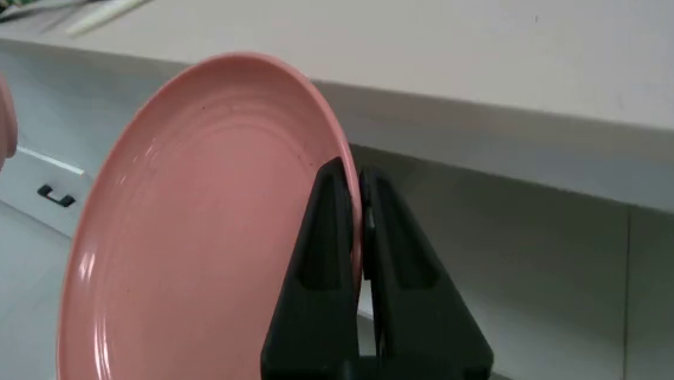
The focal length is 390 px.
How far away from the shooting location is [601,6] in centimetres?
23.1

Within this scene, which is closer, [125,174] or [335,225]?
[335,225]

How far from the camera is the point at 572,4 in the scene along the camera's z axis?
0.788ft

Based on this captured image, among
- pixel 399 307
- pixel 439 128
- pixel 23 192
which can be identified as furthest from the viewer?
pixel 23 192

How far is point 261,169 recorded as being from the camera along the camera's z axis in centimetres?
14.9

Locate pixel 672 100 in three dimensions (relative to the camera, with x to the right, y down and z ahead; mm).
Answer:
(134, -36, 157)

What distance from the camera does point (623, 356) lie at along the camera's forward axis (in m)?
0.415

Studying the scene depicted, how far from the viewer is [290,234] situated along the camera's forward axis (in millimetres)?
137

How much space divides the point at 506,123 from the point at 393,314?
0.129 meters

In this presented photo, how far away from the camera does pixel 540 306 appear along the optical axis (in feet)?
1.522

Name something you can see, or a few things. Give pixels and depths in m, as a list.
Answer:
- plate (187, 231): 0.164 m

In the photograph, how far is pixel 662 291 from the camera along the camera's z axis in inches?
14.63

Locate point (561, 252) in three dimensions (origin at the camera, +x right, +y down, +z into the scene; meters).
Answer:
(0.287, 0.081, 0.504)

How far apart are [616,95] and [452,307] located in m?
0.145

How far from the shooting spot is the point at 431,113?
0.190 metres

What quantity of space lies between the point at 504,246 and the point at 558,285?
0.253 feet

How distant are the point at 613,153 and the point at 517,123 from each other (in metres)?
0.038

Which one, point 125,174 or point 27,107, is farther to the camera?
point 27,107
